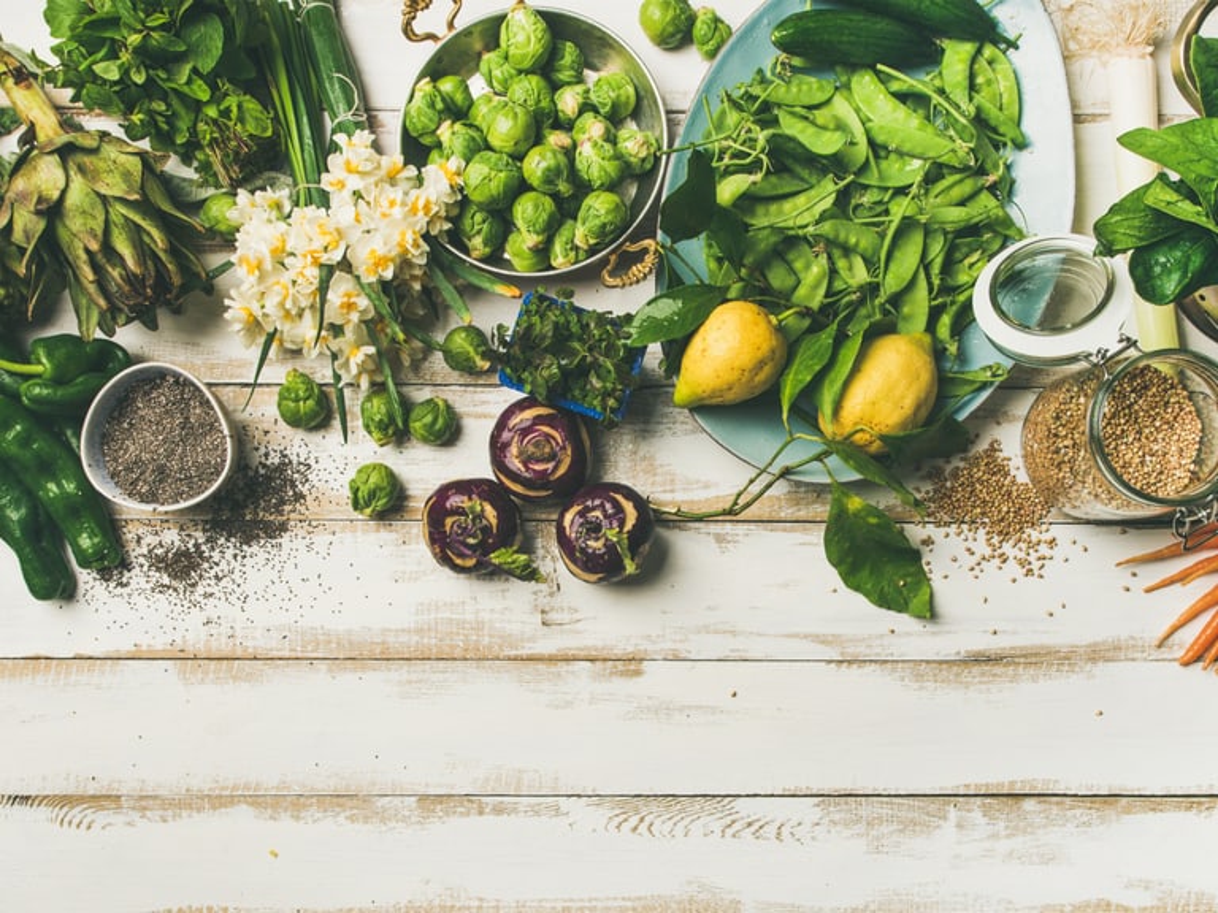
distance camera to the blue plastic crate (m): 0.78
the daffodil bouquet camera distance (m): 0.75
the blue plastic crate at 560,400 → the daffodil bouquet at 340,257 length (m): 0.16
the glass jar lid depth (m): 0.79
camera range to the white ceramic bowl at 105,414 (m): 0.82
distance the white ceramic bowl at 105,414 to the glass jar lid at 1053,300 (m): 0.62
